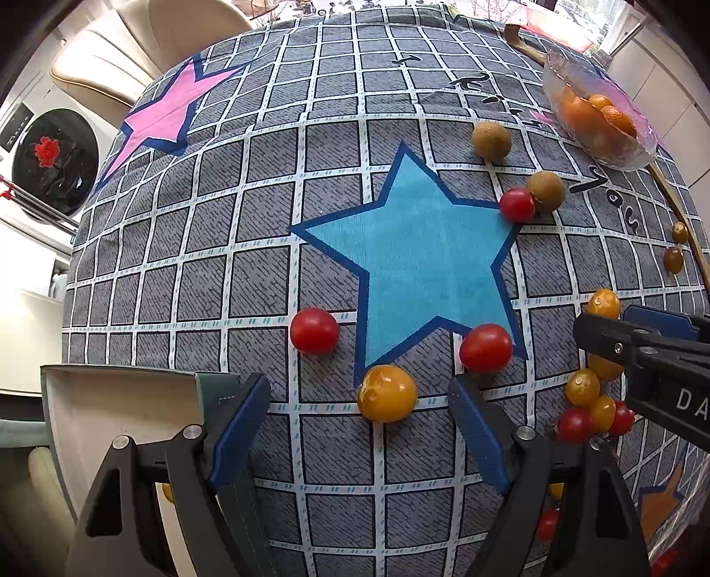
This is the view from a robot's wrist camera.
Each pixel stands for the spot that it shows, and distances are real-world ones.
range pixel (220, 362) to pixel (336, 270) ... 8 cm.
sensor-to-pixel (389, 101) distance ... 16 cm.
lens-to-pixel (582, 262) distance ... 12 cm.
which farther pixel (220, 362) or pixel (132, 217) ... Pixel (132, 217).
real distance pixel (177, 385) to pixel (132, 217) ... 14 cm.
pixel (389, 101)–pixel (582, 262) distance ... 17 cm.
